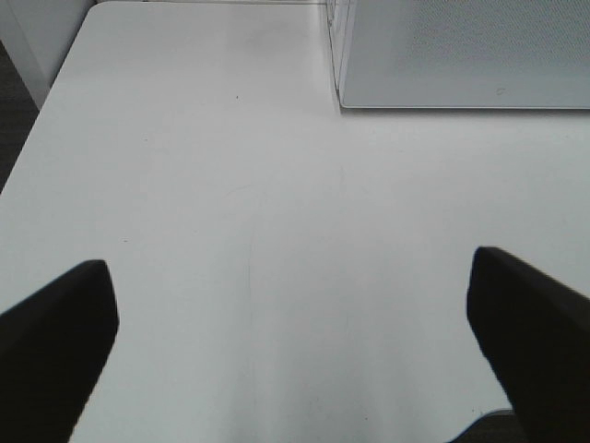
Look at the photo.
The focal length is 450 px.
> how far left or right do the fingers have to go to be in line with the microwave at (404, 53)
120 millimetres right
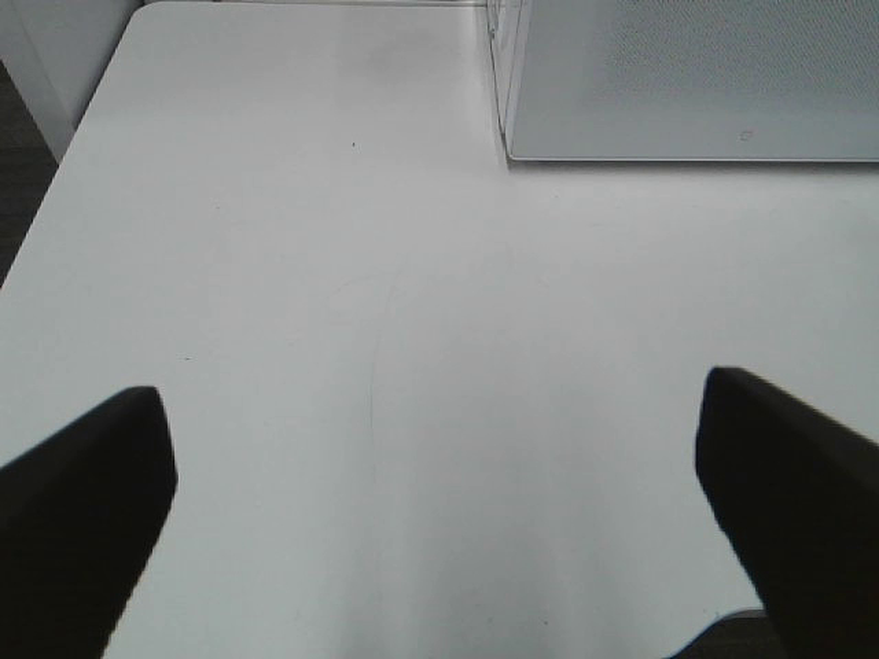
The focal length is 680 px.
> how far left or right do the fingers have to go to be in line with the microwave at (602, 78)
120 millimetres right
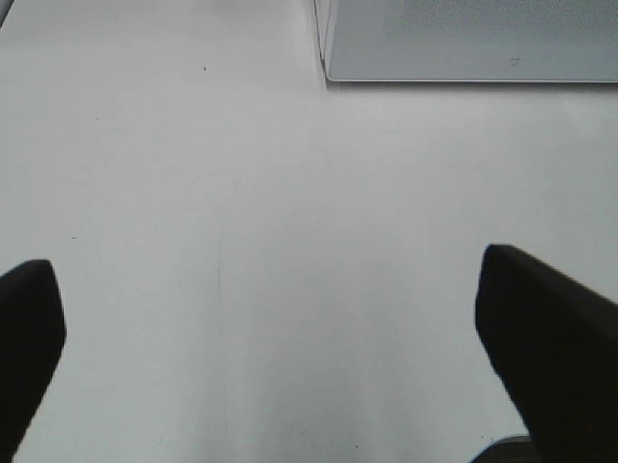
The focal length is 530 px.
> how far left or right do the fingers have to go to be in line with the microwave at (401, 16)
120 millimetres right
